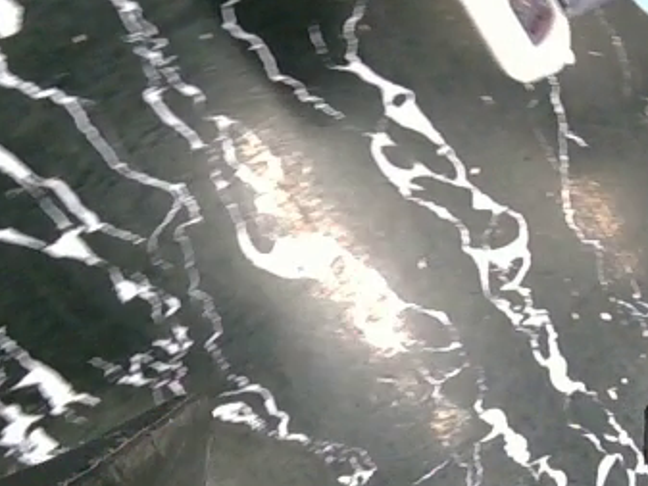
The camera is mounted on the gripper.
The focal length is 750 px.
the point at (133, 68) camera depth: 24.0 centimeters
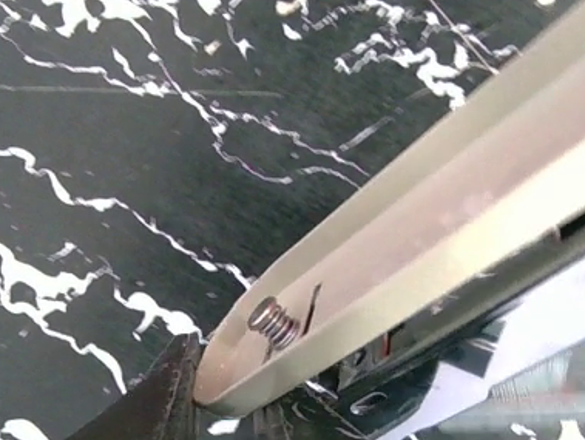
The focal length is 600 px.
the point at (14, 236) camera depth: 21.6 centimeters
